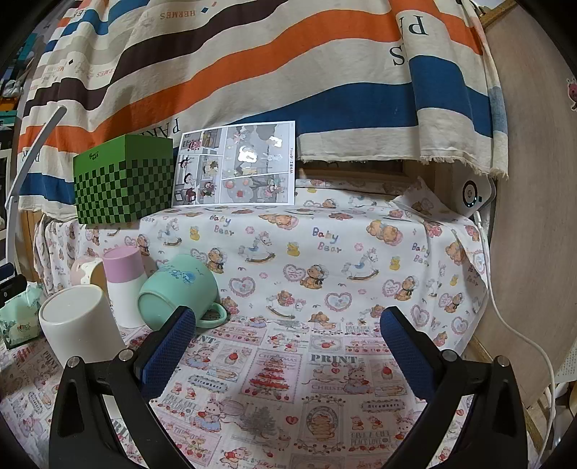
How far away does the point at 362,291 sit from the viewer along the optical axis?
28.1 cm

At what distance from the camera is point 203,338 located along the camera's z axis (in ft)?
0.846

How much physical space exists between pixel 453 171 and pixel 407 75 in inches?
7.14

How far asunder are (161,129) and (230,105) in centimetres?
15.9

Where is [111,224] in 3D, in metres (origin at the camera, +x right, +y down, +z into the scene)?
(-0.306, -0.032, 0.292)

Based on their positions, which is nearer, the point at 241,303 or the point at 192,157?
the point at 241,303

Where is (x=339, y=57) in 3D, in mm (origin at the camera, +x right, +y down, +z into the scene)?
(73, -264, 228)

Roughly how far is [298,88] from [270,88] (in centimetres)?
6.7

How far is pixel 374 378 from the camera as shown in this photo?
194mm

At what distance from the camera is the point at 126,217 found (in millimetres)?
269

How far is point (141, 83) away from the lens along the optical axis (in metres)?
0.272

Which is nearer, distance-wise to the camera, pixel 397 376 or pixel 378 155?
pixel 397 376

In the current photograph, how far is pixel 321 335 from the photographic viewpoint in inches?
10.85

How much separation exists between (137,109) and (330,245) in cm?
44.9

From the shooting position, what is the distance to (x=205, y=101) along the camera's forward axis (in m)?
0.351

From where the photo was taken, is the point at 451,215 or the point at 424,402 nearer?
the point at 424,402

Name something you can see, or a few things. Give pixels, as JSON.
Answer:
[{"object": "white cable", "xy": [521, 336]}]

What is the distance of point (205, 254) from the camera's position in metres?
0.290
